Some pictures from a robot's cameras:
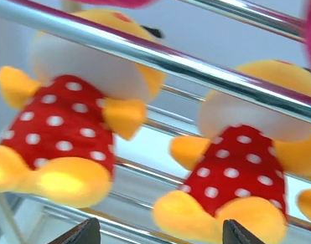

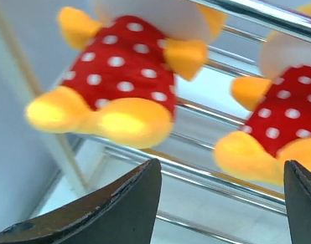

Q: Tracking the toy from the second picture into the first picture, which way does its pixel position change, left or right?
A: left
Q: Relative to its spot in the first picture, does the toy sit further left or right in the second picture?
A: right
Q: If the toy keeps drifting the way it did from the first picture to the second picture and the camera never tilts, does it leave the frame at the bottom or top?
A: top
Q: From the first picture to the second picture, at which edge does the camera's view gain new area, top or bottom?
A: bottom
